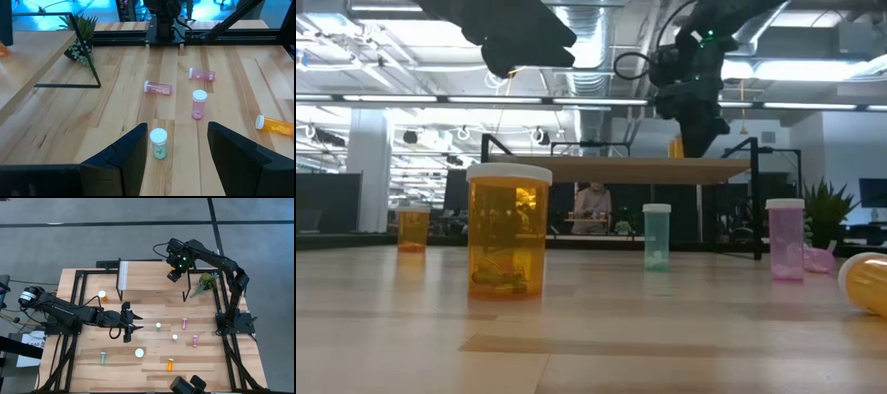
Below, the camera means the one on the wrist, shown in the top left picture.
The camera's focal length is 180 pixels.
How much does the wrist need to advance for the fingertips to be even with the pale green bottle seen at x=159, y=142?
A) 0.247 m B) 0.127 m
B

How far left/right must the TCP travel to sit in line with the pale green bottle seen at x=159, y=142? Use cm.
left 1.4 cm

